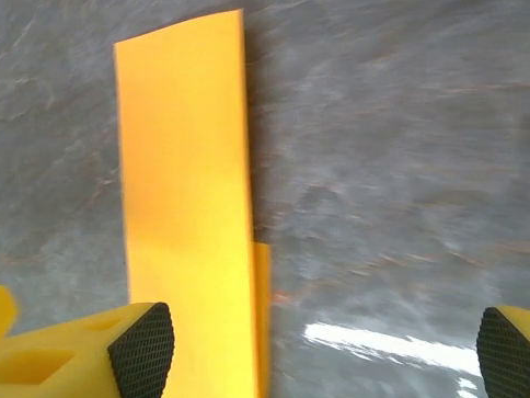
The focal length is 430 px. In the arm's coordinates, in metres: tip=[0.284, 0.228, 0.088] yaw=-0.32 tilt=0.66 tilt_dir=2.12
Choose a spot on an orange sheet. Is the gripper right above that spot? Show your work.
Orange sheet: pixel (182, 99)
Going straight down, the gripper lands at: (426, 250)
Gap right in the image ≈ -0.113 m
Gap up in the image ≈ 0.059 m
Image right, in the arm's axes = (cos(yaw), sin(yaw)) = (cos(-0.32), sin(-0.32)) = (0.949, -0.315)
Image up, in the arm's axes = (-sin(yaw), cos(yaw)) = (0.315, 0.949)
Move = gap right · image right + gap up · image up = -0.113 · (0.949, -0.315) + 0.059 · (0.315, 0.949) = (-0.089, 0.092) m
Goal = tip + move = (0.284, 0.228) + (-0.089, 0.092) = (0.195, 0.320) m
Distance to move = √((-0.089)² + 0.092²) = 0.128 m
Lined up (within 0.02 m)? 0.128 ≥ 0.02, so no
